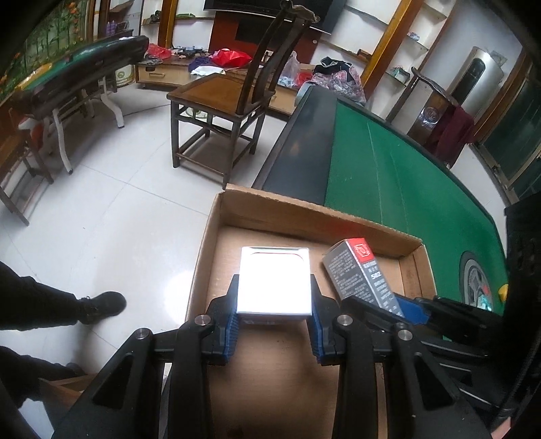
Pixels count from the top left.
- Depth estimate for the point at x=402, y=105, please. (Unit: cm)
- 90.7 centimetres
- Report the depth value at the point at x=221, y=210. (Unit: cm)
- 13.7 centimetres
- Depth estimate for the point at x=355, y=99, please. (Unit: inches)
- 52.6 inches
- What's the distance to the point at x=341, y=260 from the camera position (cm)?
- 13.9 centimetres
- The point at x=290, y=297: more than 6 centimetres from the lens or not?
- yes
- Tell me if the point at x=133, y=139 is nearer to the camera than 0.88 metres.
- no
